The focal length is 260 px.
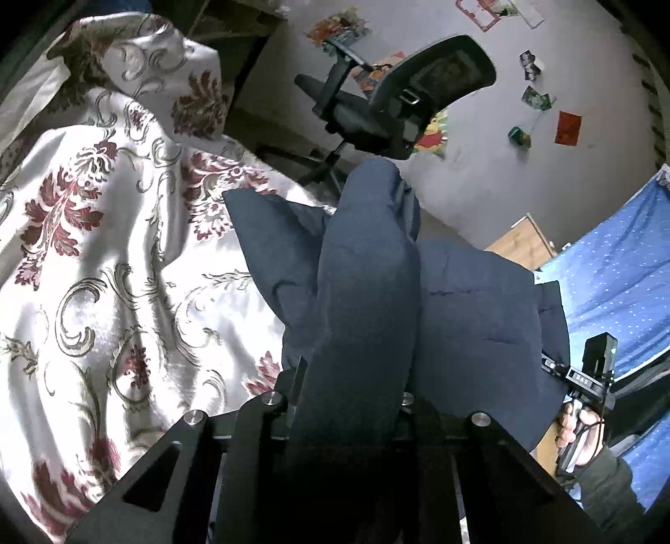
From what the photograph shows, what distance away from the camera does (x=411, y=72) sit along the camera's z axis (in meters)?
0.56

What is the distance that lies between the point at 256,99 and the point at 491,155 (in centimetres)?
176.9

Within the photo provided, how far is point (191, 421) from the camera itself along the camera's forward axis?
65mm

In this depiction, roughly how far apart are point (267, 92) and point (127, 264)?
5.292 feet

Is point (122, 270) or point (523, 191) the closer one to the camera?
point (122, 270)

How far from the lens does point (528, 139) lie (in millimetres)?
1307

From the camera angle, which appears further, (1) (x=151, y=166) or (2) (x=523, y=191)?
(2) (x=523, y=191)

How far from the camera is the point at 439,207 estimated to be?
2.02m

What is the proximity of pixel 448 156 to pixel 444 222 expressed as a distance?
68.1 centimetres

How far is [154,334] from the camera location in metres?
0.19

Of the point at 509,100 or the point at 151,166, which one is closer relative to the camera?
the point at 151,166

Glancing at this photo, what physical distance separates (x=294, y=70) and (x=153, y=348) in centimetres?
165.9

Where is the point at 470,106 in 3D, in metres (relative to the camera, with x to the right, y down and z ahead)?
(0.925, -1.217, 1.278)

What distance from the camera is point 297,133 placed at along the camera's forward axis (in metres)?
1.52

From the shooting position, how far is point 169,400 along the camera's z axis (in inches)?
6.76

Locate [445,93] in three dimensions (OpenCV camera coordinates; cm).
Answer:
(40.9, -70.8, 70.0)

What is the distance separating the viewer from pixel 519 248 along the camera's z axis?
121.1 cm

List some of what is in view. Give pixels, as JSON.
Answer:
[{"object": "navy garment", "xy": [369, 268]}]
